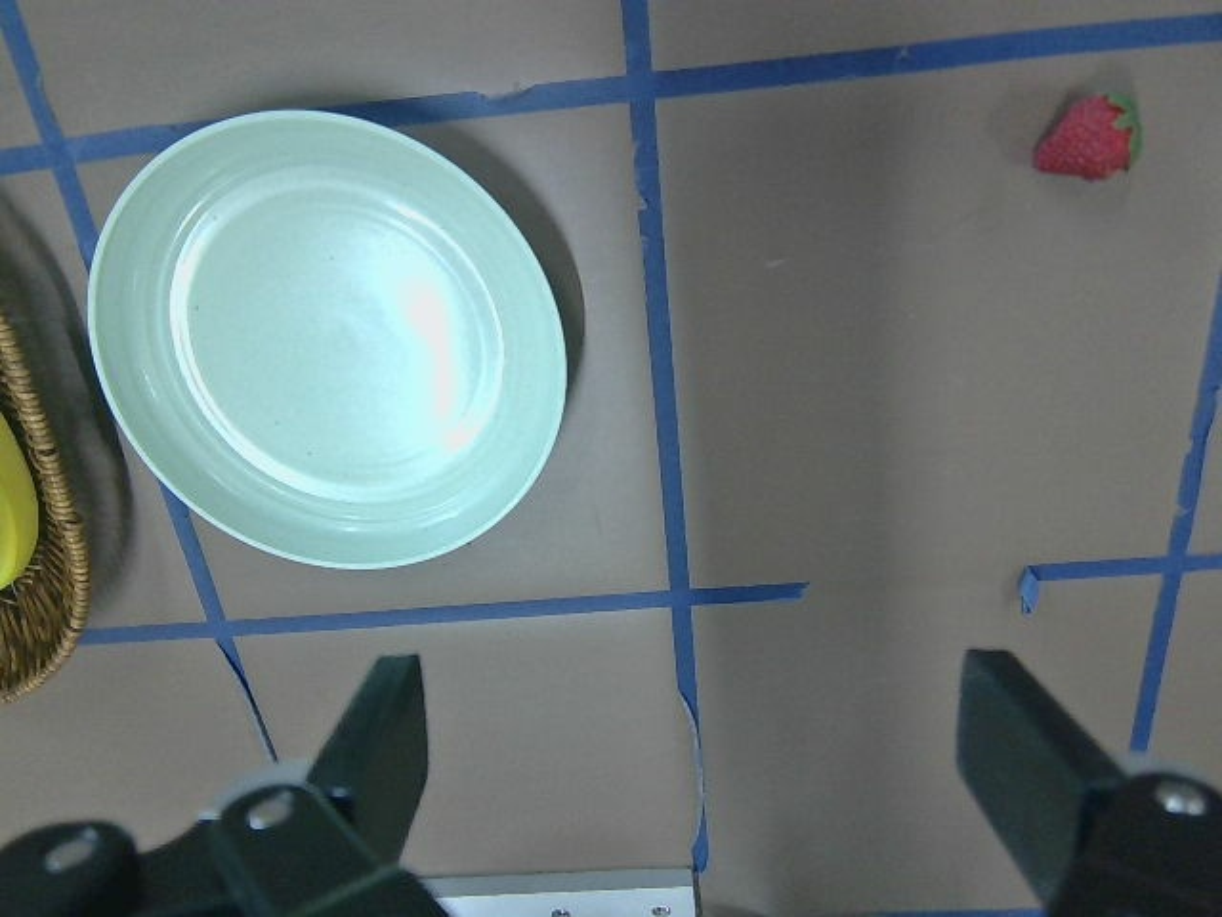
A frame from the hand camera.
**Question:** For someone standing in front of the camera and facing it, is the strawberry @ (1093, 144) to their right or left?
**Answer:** left

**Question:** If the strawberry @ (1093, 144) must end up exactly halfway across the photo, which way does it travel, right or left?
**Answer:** left

